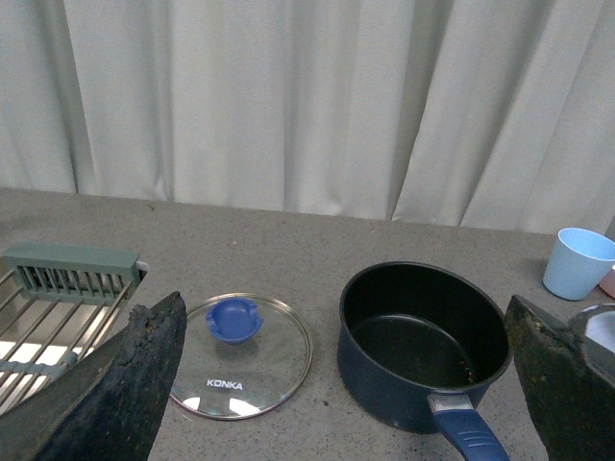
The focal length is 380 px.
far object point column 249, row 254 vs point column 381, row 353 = Point column 249, row 254
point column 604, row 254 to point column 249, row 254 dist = 51 centimetres
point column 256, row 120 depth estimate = 61 centimetres
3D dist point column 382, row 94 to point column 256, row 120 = 20 centimetres
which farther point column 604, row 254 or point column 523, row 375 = Point column 604, row 254
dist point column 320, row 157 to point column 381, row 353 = 35 centimetres
